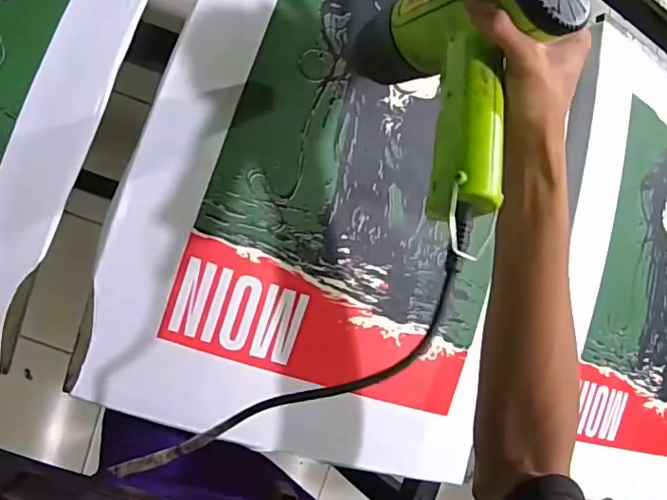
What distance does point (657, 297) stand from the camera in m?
0.752

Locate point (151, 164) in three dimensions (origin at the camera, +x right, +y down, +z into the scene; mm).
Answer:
(-159, -75, 493)

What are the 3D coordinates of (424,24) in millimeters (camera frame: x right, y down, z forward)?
(69, -165, 403)

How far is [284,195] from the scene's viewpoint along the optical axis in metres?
0.543

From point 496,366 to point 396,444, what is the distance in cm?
22.9

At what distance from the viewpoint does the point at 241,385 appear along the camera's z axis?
1.743 feet

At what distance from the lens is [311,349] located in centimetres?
55.5

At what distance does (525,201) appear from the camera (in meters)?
0.382

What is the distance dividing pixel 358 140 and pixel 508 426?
31.1 cm

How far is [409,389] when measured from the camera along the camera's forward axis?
601 millimetres

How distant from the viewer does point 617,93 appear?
71.2 cm

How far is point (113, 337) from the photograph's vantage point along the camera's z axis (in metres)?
0.485

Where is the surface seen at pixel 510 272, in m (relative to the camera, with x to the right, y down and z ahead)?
(0.125, 0.016, 0.399)

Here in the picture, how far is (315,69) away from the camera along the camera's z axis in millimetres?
553

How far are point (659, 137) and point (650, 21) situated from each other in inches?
9.78

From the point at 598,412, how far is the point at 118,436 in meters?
0.612
